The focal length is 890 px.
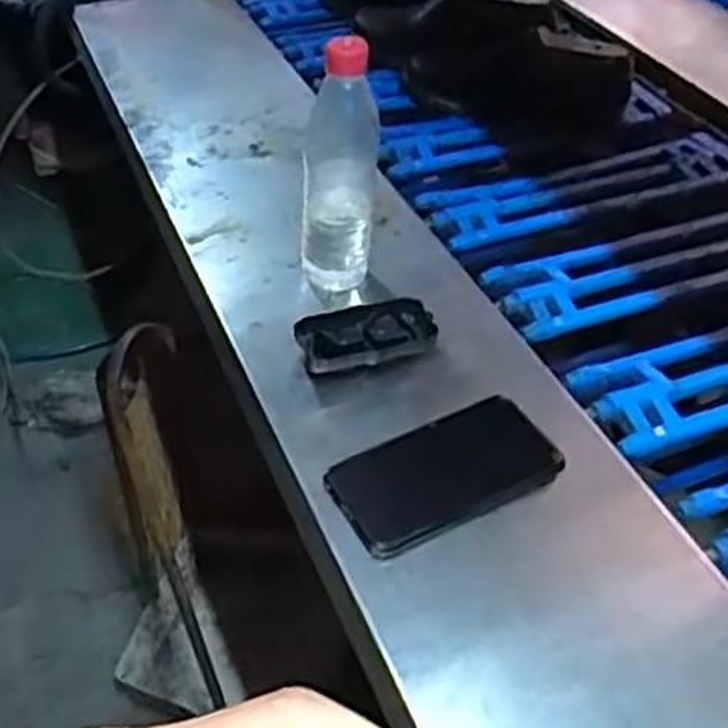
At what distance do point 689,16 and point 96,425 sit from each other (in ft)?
3.898

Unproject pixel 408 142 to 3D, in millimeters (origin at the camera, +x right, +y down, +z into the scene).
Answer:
(55, -277, 1105)

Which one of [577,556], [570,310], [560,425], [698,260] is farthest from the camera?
[698,260]

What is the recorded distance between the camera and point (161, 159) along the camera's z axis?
3.080 feet

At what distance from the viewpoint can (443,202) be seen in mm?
994

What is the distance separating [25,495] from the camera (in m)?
1.598

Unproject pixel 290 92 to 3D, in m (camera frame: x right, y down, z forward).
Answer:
(-0.090, -0.337, 1.082)

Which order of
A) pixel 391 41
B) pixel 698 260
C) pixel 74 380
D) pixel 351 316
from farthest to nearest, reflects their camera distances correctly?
1. pixel 74 380
2. pixel 391 41
3. pixel 698 260
4. pixel 351 316

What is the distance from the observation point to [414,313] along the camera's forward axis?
0.758m

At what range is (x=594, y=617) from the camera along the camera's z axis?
604 millimetres

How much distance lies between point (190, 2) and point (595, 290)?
0.778m

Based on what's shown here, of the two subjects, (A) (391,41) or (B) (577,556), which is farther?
(A) (391,41)

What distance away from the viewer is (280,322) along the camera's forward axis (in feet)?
2.540

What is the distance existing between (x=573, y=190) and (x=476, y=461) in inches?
18.69

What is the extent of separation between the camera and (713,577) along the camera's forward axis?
61.8 cm

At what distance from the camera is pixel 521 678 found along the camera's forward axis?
571 mm

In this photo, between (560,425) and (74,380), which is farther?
(74,380)

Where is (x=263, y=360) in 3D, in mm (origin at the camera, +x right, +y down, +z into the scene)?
(-84, -3, 745)

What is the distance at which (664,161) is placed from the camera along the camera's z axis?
1.080 meters

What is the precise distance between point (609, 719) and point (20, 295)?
5.159 feet

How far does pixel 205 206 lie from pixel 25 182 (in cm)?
129.1

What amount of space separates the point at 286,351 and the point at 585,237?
0.385 meters

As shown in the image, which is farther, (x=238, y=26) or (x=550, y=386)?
(x=238, y=26)
